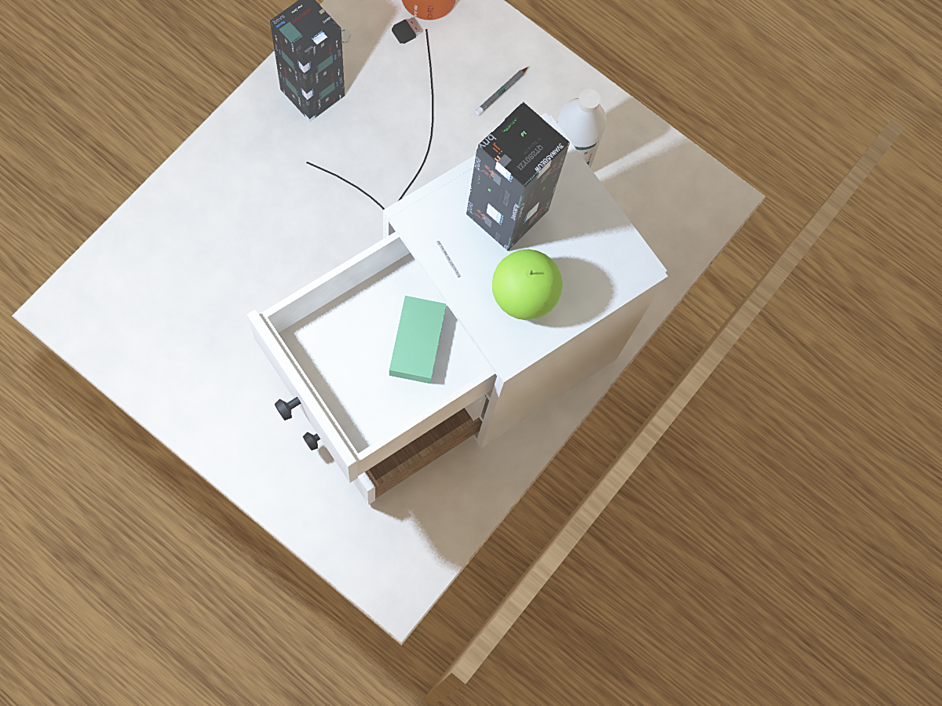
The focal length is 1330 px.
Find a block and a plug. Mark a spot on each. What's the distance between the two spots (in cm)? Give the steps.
Block: at (417, 340), depth ≈ 166.3 cm
Plug: at (406, 30), depth ≈ 208.6 cm
Difference across the image ≈ 49.2 cm
Depth difference = 208.6 − 166.3 = 42.3 cm
Distance = √(difference across the image² + depth difference²) = √(49.2² + 42.3²) = 64.9 cm
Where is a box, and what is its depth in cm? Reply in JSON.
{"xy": [308, 57], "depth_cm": 186.3}
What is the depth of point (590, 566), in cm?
255.0
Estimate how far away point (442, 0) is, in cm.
205.1
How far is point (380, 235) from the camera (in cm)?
199.8
